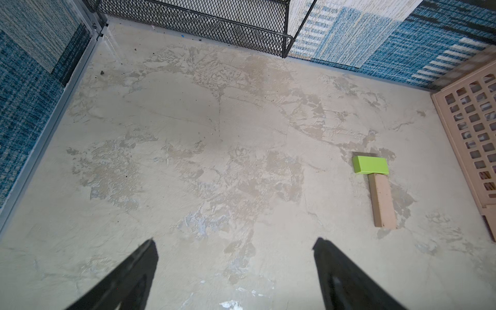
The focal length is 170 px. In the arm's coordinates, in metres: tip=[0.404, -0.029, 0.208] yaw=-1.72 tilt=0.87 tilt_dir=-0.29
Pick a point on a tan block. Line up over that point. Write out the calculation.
Tan block: at (385, 215)
Going straight down, the gripper lands at: (223, 235)
Error right in the picture ≈ 0.281 m
Error up in the picture ≈ 0.027 m
Picture right, in the arm's axes = (cos(yaw), sin(yaw)) = (cos(-1.72), sin(-1.72)) = (-0.149, -0.989)
Picture up, in the arm's axes = (-sin(yaw), cos(yaw)) = (0.989, -0.149)
Move = error right * picture right + error up * picture up = 0.281 * (-0.149, -0.989) + 0.027 * (0.989, -0.149) = (-0.015, -0.282) m
Goal = tip + move = (0.404, -0.029) + (-0.015, -0.282) = (0.389, -0.311) m
Length of the move = sqrt((-0.015)^2 + (-0.282)^2) = 0.282 m
Already lined up (within 0.02 m)? 0.282 >= 0.02, so no
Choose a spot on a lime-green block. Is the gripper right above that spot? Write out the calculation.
Lime-green block: at (367, 165)
Going straight down, the gripper lands at: (223, 235)
Error right in the picture ≈ 0.266 m
Error up in the picture ≈ 0.111 m
Picture right, in the arm's axes = (cos(yaw), sin(yaw)) = (cos(-1.72), sin(-1.72)) = (-0.149, -0.989)
Picture up, in the arm's axes = (-sin(yaw), cos(yaw)) = (0.989, -0.149)
Move = error right * picture right + error up * picture up = 0.266 * (-0.149, -0.989) + 0.111 * (0.989, -0.149) = (0.070, -0.280) m
Goal = tip + move = (0.404, -0.029) + (0.070, -0.280) = (0.474, -0.309) m
Length of the move = sqrt(0.070^2 + (-0.280)^2) = 0.289 m
Lined up (within 0.02 m)? 0.289 >= 0.02, so no
